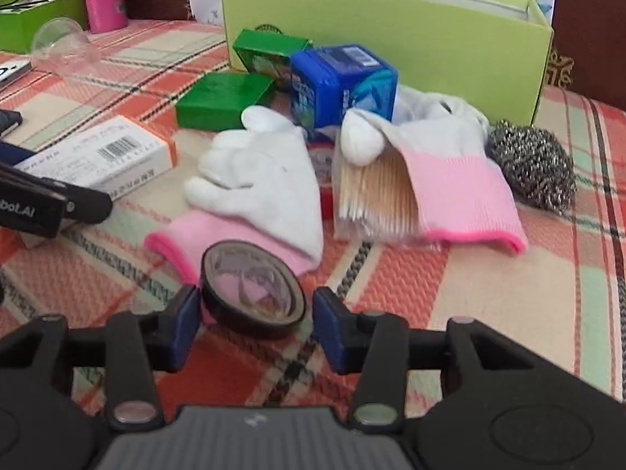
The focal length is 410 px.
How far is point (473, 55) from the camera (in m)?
0.255
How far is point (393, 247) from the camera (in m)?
0.197
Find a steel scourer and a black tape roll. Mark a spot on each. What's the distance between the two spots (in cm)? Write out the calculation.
Steel scourer: pixel (529, 167), depth ≈ 20.5 cm
Black tape roll: pixel (252, 296), depth ≈ 13.4 cm
Gap across the image ≈ 17.2 cm
Depth gap = 20.5 - 13.4 = 7.1 cm
Total distance = √(gap across the image² + depth gap²) = √(17.2² + 7.1²) = 18.6 cm
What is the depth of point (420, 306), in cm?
16.8
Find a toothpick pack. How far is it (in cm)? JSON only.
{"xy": [374, 196], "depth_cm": 19.6}
